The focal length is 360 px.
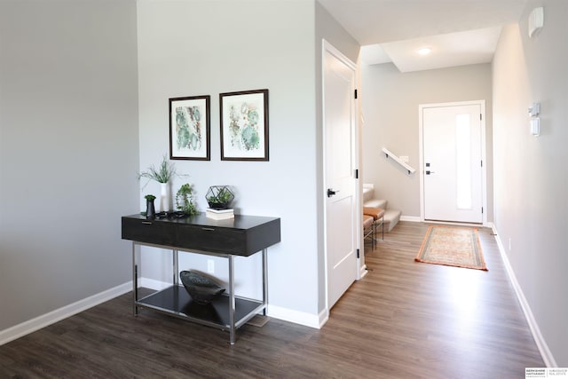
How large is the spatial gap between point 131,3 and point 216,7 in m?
1.00

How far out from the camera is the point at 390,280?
12.1 ft

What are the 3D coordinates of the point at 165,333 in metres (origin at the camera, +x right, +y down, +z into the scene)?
(-0.85, 1.04, 2.63)

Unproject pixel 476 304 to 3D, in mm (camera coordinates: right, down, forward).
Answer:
(1611, 967, 3057)

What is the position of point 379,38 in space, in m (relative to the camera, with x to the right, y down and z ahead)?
(0.92, -1.45, 3.50)

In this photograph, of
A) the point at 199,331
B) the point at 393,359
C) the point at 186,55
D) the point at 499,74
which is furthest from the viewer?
the point at 499,74

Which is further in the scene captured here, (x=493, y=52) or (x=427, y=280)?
(x=493, y=52)

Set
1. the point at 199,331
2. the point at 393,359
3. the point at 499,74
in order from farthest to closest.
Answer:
1. the point at 499,74
2. the point at 199,331
3. the point at 393,359

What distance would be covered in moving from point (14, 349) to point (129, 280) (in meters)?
1.12

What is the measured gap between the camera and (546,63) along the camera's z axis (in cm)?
216

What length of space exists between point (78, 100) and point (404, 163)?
546 centimetres

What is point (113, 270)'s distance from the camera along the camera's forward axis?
3.31 metres

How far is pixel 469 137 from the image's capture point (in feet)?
20.9

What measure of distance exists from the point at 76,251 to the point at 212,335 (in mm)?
1362

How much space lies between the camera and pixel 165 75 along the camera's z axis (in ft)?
10.9

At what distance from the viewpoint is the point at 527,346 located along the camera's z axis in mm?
2355

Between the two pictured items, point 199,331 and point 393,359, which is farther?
point 199,331

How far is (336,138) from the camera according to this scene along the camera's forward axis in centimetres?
311

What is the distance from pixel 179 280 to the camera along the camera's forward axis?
3385 mm

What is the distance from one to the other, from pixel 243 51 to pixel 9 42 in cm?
161

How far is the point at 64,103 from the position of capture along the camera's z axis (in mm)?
2857

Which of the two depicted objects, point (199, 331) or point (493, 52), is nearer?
point (199, 331)

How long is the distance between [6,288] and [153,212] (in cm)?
109
